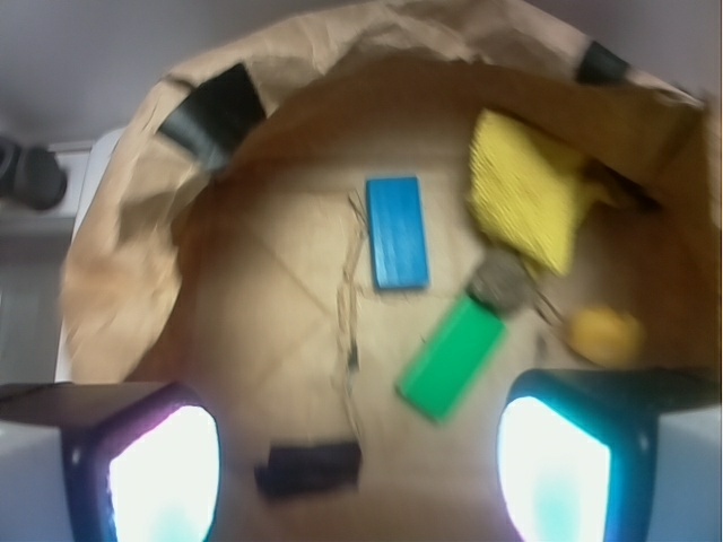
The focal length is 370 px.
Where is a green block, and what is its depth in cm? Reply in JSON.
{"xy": [455, 352], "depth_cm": 19.1}
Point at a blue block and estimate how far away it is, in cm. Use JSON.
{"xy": [400, 268], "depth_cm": 20.1}
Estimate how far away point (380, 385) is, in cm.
20.0
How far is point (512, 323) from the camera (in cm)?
20.0
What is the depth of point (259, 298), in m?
0.213
